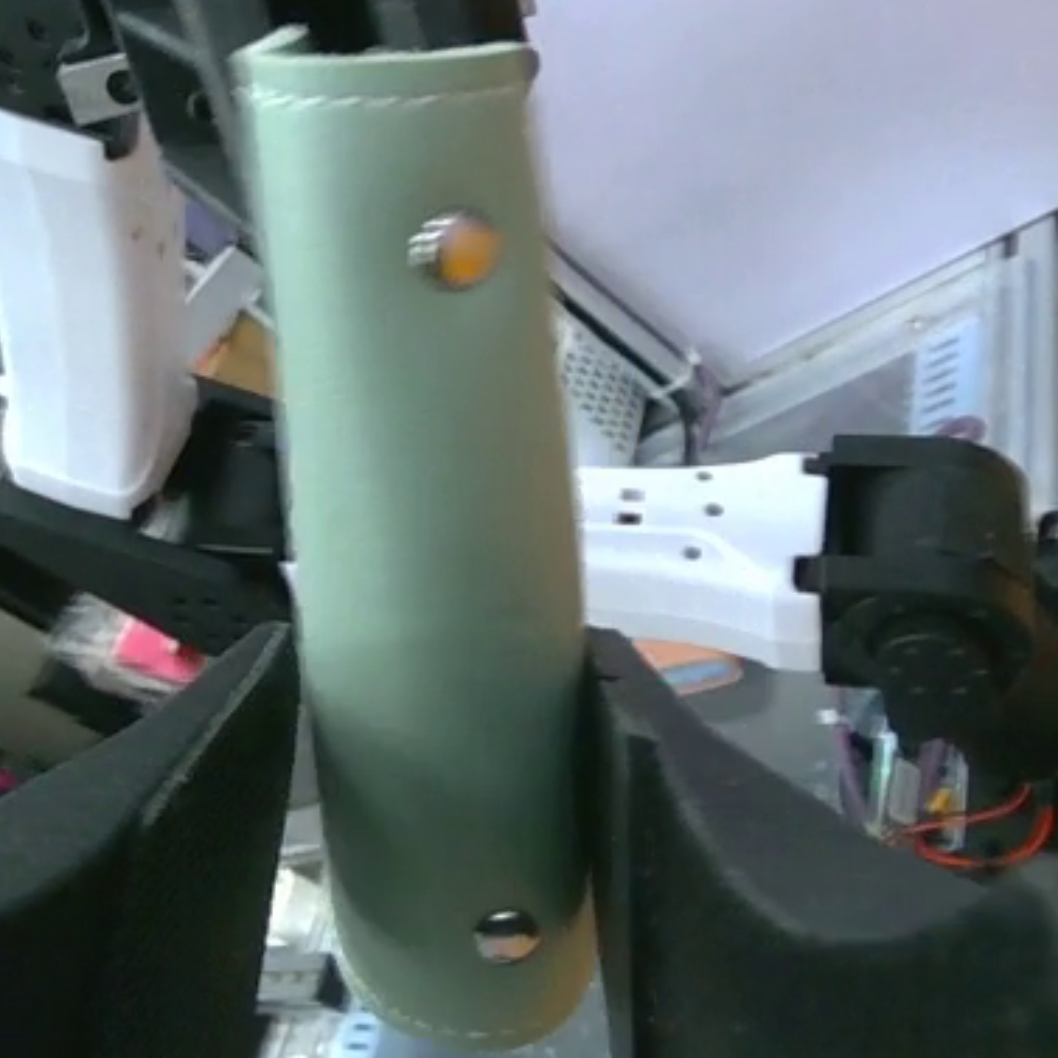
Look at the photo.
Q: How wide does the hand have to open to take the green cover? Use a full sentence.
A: The green cover is roughly 2.9 centimetres across.
